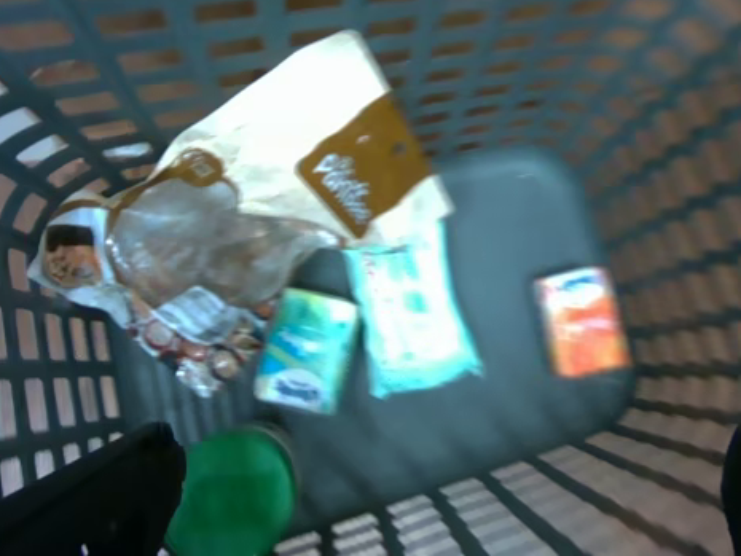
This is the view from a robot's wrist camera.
Estimate how far from the lens the teal carton located at (309, 348) is. Answer in cm. Return JSON. -> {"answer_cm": 34.0}
Would the teal carton located at (309, 348) go between two walls 2cm apart? Return JSON. -> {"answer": false}
